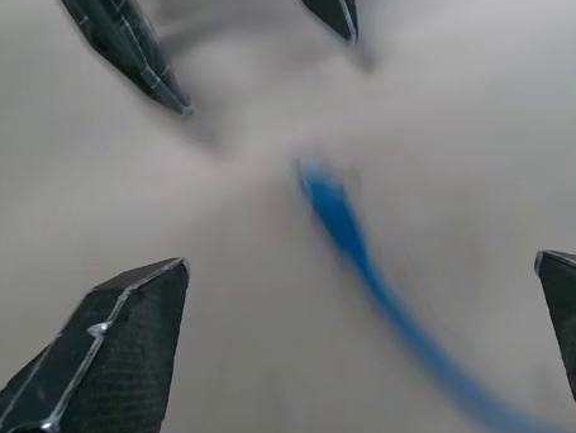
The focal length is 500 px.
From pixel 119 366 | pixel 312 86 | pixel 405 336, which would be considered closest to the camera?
pixel 119 366

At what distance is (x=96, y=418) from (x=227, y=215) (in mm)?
105

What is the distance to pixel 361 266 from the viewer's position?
15.6cm

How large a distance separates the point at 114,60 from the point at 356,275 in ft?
0.33

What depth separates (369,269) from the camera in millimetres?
156

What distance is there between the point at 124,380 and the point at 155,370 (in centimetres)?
1.2

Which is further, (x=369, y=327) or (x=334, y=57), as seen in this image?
(x=334, y=57)

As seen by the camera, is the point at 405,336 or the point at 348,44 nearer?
the point at 405,336

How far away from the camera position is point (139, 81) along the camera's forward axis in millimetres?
159

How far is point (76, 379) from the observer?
0.06 metres

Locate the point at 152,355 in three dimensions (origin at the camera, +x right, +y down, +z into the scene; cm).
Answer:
(-2.2, 2.3, 8.3)

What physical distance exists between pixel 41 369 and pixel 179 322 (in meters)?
0.04

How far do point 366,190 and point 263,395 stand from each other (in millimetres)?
80

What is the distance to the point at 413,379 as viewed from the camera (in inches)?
5.26

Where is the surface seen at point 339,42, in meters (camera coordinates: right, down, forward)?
(0.022, -0.073, 0.207)

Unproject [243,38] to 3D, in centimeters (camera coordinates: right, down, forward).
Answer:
(-1.8, -7.3, 20.6)

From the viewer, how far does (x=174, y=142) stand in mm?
181

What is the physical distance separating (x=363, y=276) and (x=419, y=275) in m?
0.02

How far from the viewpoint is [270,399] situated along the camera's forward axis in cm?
12.2

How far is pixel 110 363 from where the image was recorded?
0.226 ft

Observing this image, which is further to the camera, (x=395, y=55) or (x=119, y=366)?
(x=395, y=55)

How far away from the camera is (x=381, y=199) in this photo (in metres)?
0.17

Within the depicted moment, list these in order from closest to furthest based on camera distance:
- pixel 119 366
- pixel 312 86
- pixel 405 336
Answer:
1. pixel 119 366
2. pixel 405 336
3. pixel 312 86
